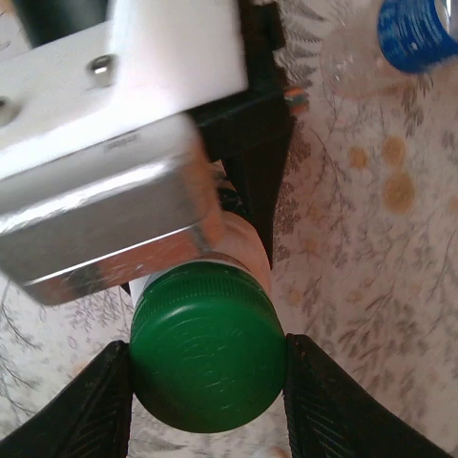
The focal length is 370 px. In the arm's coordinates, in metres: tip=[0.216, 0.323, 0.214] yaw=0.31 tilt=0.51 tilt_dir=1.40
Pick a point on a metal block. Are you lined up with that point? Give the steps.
Metal block: pixel (83, 224)
Spot straight below the gripper: (206, 356)
Error right in the picture ≈ -0.028 m
Error up in the picture ≈ 0.034 m
Picture right, in the arm's axes = (cos(yaw), sin(yaw)) = (cos(0.31), sin(0.31)) = (0.952, 0.305)
Picture up, in the arm's axes = (-sin(yaw), cos(yaw)) = (-0.305, 0.952)
Move = error right * picture right + error up * picture up = -0.028 * (0.952, 0.305) + 0.034 * (-0.305, 0.952) = (-0.037, 0.024) m
Target = tip + move = (0.216, 0.323) + (-0.037, 0.024) = (0.179, 0.347) m
Distance to move = sqrt((-0.037)^2 + 0.024^2) = 0.044 m
Lined up (within 0.02 m)? 0.044 >= 0.02, so no
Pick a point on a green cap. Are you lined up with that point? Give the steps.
Green cap: pixel (207, 358)
Spot straight below the gripper: (206, 356)
Error right in the picture ≈ -0.002 m
Error up in the picture ≈ 0.002 m
Picture right, in the arm's axes = (cos(yaw), sin(yaw)) = (cos(0.31), sin(0.31)) = (0.952, 0.305)
Picture up, in the arm's axes = (-sin(yaw), cos(yaw)) = (-0.305, 0.952)
Move = error right * picture right + error up * picture up = -0.002 * (0.952, 0.305) + 0.002 * (-0.305, 0.952) = (-0.003, 0.001) m
Target = tip + move = (0.216, 0.323) + (-0.003, 0.001) = (0.213, 0.324) m
Distance to move = sqrt((-0.003)^2 + 0.001^2) = 0.003 m
Lined up (within 0.02 m)? 0.003 < 0.02, so yes
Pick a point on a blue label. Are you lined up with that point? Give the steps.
Blue label: pixel (415, 31)
Spot straight below the gripper: (206, 356)
Error right in the picture ≈ 0.161 m
Error up in the picture ≈ 0.152 m
Picture right, in the arm's axes = (cos(yaw), sin(yaw)) = (cos(0.31), sin(0.31)) = (0.952, 0.305)
Picture up, in the arm's axes = (-sin(yaw), cos(yaw)) = (-0.305, 0.952)
Move = error right * picture right + error up * picture up = 0.161 * (0.952, 0.305) + 0.152 * (-0.305, 0.952) = (0.107, 0.194) m
Target = tip + move = (0.216, 0.323) + (0.107, 0.194) = (0.323, 0.517) m
Distance to move = sqrt(0.107^2 + 0.194^2) = 0.222 m
Lined up (within 0.02 m)? 0.222 >= 0.02, so no
